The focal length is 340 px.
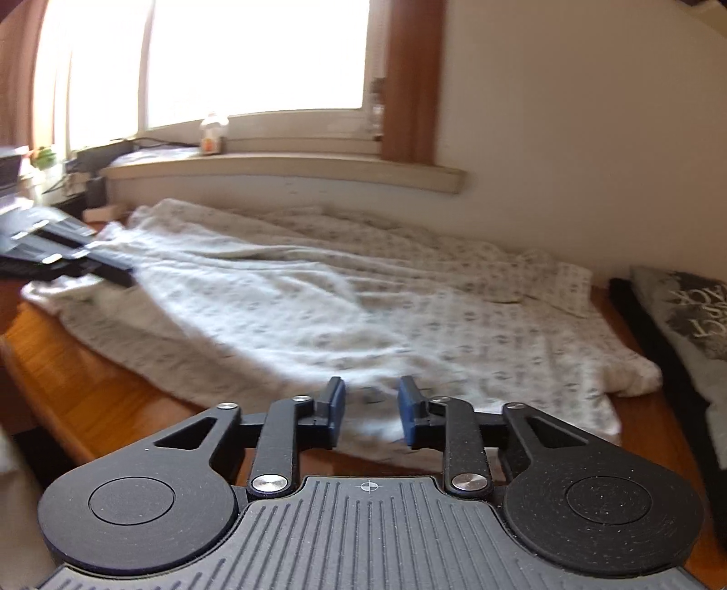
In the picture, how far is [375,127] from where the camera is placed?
1.625 ft

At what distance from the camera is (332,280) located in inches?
11.64

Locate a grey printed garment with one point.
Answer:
(696,317)

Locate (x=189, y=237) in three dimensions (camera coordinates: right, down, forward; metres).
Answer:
(-0.247, -0.098, 0.415)

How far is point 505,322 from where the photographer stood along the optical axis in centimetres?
27.3

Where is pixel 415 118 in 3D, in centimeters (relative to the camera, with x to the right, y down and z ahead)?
(5.9, -23.7, 37.3)

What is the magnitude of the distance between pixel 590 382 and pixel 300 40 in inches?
26.80

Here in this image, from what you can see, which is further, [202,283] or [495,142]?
[495,142]

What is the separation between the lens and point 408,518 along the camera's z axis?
47 mm

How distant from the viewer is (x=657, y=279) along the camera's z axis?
30.9 centimetres

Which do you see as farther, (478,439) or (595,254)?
(595,254)

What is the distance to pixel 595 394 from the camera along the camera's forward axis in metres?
0.176

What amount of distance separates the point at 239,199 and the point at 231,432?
1.734 feet

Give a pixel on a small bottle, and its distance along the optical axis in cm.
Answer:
(212, 131), 50.0 cm

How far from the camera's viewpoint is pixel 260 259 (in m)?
0.358

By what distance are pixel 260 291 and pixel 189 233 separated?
0.790 ft

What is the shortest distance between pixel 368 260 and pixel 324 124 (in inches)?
12.92

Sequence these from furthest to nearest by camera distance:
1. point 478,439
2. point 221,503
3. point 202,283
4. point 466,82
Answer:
1. point 466,82
2. point 202,283
3. point 478,439
4. point 221,503

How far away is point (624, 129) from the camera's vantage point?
0.939 feet
